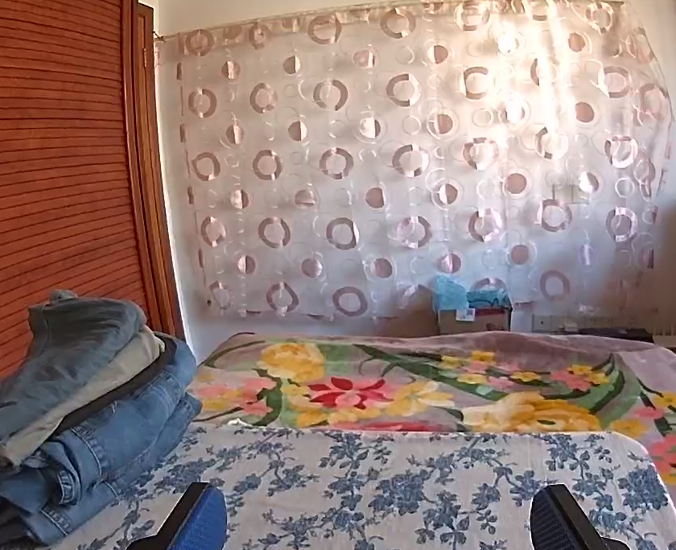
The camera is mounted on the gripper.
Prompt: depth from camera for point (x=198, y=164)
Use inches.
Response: 90.5 inches

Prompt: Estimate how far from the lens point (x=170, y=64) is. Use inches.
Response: 88.6 inches

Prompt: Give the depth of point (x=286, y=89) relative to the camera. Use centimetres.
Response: 215.1 centimetres

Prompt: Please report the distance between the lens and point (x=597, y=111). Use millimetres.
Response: 1856 millimetres

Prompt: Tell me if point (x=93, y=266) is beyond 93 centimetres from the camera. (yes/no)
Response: Yes

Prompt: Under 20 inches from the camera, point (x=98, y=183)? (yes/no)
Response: No

